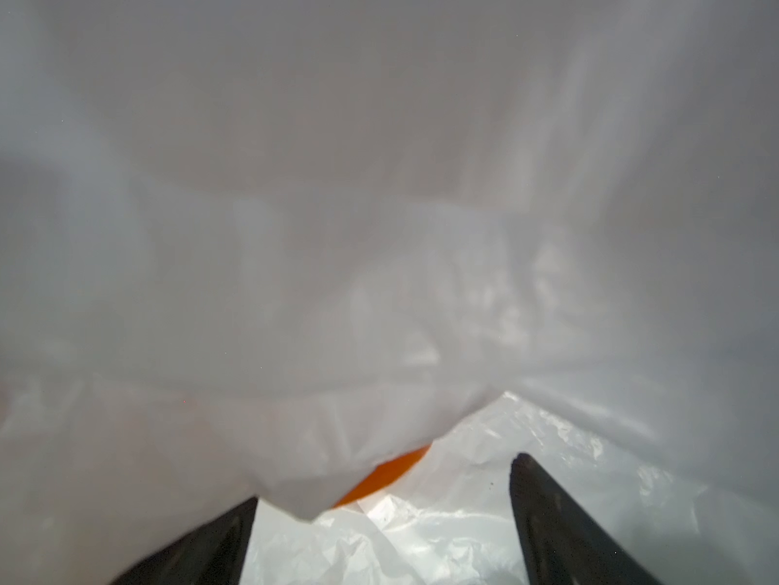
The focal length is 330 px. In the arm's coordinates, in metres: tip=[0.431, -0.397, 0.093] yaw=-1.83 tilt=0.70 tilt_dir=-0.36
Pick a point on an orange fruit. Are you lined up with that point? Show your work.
Orange fruit: at (374, 483)
Where the gripper would land, going straight down: (370, 430)
Offset right in the picture: about 0.002 m
Offset up in the picture: about -0.022 m
Picture right, in the arm's axes = (cos(yaw), sin(yaw)) = (cos(-1.83), sin(-1.83)) = (-0.256, -0.967)
Picture up, in the arm's axes = (-sin(yaw), cos(yaw)) = (0.967, -0.256)
Move = offset right * picture right + offset up * picture up = 0.002 * (-0.256, -0.967) + (-0.022) * (0.967, -0.256) = (-0.022, 0.004) m
New position = tip + move = (0.431, -0.397) + (-0.022, 0.004) = (0.409, -0.393) m
Distance to move = sqrt((-0.022)^2 + 0.004^2) = 0.022 m
Lined up (within 0.02 m)? 0.022 >= 0.02, so no
